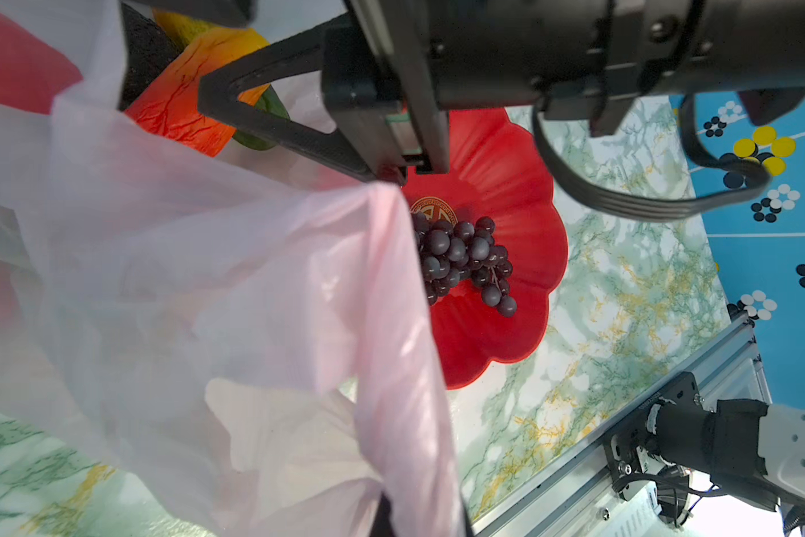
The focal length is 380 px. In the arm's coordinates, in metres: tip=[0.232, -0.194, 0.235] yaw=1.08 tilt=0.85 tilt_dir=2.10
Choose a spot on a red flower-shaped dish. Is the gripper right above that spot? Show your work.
Red flower-shaped dish: pixel (498, 182)
Where the gripper would land: (257, 367)
Offset right in the picture ~ 0.220 m
Offset up in the picture ~ 0.164 m
Picture right, in the arm's axes = (cos(yaw), sin(yaw)) = (cos(1.08), sin(1.08)) = (0.471, 0.882)
Picture up, in the arm's axes = (-sin(yaw), cos(yaw)) = (-0.882, 0.471)
Move = offset right * picture right + offset up * picture up = 0.220 * (0.471, 0.882) + 0.164 * (-0.882, 0.471) = (-0.041, 0.271) m
Goal = tip + move = (0.232, -0.194) + (-0.041, 0.271) = (0.191, 0.077) m
Distance to move = sqrt((-0.041)**2 + 0.271**2) = 0.274 m
Lined up (within 0.02 m)? 0.274 >= 0.02, so no
